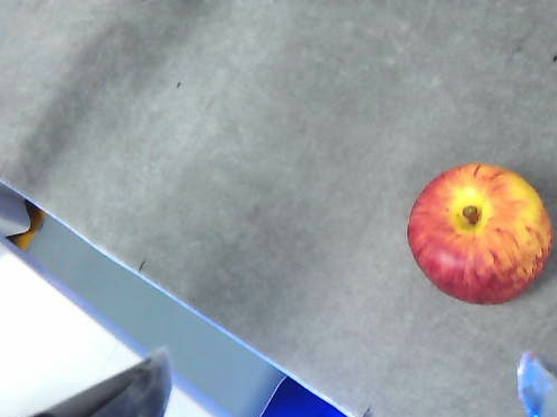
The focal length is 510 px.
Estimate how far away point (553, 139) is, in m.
0.310
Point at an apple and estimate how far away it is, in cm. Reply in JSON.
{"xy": [479, 233], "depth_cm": 24.7}
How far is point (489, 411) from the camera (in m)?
0.285
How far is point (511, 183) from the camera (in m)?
0.249
